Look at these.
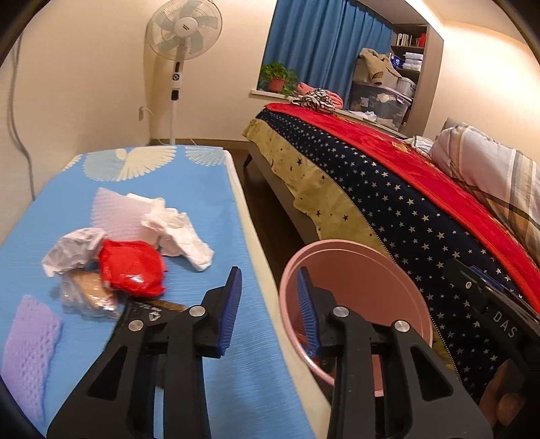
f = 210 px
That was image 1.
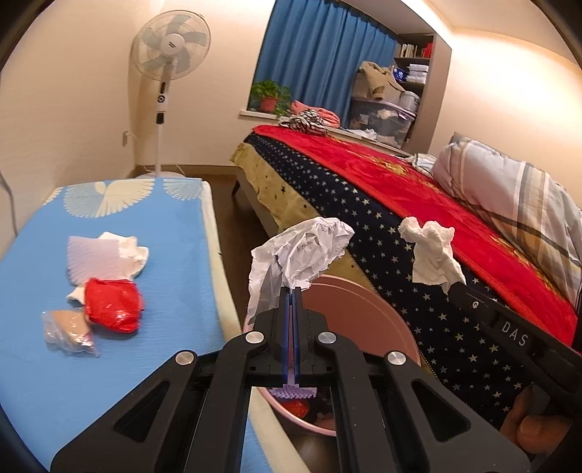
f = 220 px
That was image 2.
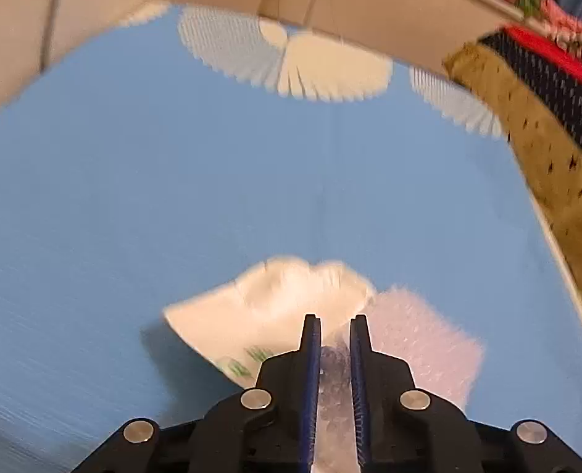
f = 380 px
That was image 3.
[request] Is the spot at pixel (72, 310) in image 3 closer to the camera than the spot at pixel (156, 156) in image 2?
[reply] yes
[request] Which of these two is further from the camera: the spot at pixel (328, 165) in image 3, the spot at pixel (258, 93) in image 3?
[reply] the spot at pixel (258, 93) in image 3
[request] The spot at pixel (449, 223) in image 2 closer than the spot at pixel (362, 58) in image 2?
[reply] yes
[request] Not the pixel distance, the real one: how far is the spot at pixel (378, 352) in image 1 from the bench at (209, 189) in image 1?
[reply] about 13.5 in
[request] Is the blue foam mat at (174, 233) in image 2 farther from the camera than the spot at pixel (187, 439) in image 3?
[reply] yes
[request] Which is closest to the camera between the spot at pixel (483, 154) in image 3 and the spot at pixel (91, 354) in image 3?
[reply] the spot at pixel (91, 354) in image 3
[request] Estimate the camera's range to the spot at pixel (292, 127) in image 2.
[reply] about 37.0 in
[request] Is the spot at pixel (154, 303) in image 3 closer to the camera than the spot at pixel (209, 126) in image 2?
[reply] yes
